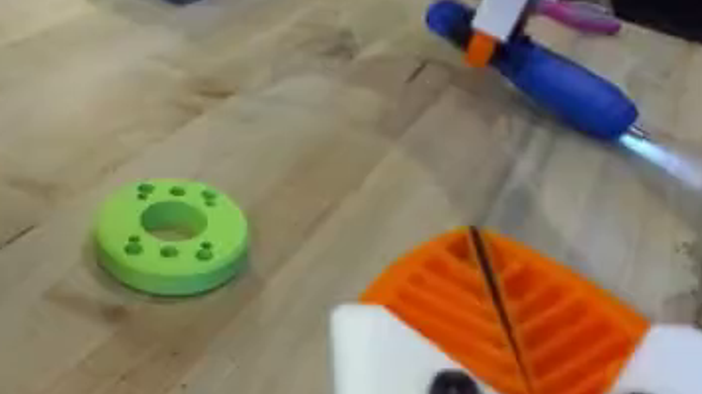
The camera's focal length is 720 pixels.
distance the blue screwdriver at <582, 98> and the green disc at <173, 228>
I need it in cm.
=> ~38.3 centimeters
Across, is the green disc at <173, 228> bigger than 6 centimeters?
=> yes
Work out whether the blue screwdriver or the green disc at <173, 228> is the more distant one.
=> The blue screwdriver is deeper.
